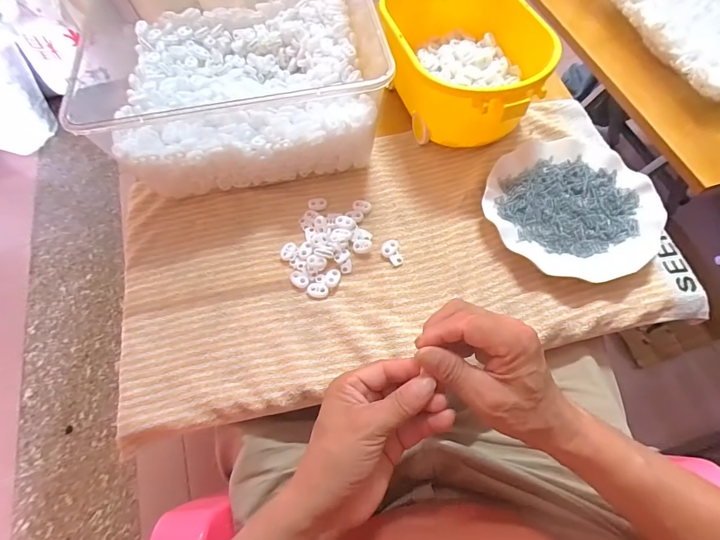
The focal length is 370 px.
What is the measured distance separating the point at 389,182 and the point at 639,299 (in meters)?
0.30

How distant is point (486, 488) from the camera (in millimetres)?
362

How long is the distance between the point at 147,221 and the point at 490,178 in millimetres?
410

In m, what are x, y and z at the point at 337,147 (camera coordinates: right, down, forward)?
(-0.025, -0.134, 0.413)

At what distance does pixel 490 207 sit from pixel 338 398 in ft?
0.88

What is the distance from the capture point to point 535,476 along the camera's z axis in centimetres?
36.5

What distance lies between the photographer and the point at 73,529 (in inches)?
28.31

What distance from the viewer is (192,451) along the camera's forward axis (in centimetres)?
77.9

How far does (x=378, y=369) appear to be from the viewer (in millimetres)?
300

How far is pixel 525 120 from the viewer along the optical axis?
0.49 metres

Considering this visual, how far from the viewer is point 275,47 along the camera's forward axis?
1.629ft

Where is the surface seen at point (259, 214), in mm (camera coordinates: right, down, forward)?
(-121, -67, 450)

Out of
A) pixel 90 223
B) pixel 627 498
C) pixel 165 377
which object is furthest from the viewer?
pixel 90 223

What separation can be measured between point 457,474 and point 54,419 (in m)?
0.86

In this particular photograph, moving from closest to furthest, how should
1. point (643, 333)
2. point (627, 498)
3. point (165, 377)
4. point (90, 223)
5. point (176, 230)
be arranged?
point (627, 498) < point (165, 377) < point (176, 230) < point (643, 333) < point (90, 223)

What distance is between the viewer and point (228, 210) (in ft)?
1.48

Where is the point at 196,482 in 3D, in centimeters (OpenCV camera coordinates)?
(-33.7, 43.7, 77.2)

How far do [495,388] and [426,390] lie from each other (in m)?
0.05

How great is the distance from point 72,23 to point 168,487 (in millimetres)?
1287

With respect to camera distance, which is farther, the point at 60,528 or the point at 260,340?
the point at 60,528

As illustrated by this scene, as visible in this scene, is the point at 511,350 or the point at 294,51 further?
the point at 294,51

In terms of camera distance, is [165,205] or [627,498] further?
[165,205]

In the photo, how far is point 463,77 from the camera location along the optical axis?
475 millimetres
